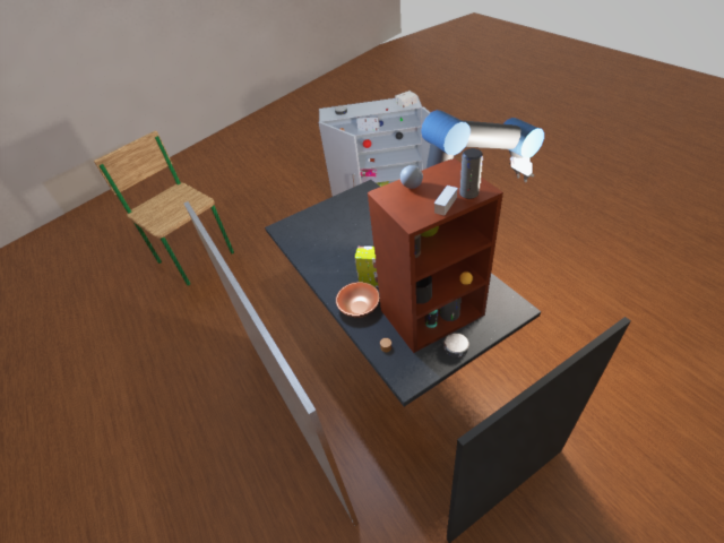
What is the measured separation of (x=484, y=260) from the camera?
144.8cm

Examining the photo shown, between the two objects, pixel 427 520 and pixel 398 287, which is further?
pixel 427 520

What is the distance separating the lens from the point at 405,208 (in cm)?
123.7

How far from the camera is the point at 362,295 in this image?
175.5 centimetres

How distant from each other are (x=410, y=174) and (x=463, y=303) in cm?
62.6

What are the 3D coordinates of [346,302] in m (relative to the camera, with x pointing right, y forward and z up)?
(-0.061, 1.738, -0.124)

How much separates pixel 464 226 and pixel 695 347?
5.574ft

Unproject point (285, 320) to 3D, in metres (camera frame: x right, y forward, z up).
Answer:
(-0.468, 2.672, -0.301)

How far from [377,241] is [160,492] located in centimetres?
161.6

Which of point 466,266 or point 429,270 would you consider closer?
point 429,270

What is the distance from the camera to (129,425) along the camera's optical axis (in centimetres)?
228.3

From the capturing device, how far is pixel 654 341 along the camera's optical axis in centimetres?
230.4

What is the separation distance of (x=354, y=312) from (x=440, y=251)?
496 millimetres

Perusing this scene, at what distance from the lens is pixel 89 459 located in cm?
217.4

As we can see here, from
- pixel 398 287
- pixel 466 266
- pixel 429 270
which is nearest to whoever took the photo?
pixel 429 270

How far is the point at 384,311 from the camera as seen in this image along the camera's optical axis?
1.673 m

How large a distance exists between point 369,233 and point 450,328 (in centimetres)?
65.8

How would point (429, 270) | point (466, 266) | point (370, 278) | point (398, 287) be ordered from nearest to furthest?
1. point (429, 270)
2. point (398, 287)
3. point (466, 266)
4. point (370, 278)

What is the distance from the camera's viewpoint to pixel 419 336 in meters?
1.580

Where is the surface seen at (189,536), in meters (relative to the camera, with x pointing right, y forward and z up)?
(-0.743, 1.880, -1.143)

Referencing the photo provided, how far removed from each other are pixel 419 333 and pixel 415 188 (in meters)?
0.556

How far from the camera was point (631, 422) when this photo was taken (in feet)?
6.628
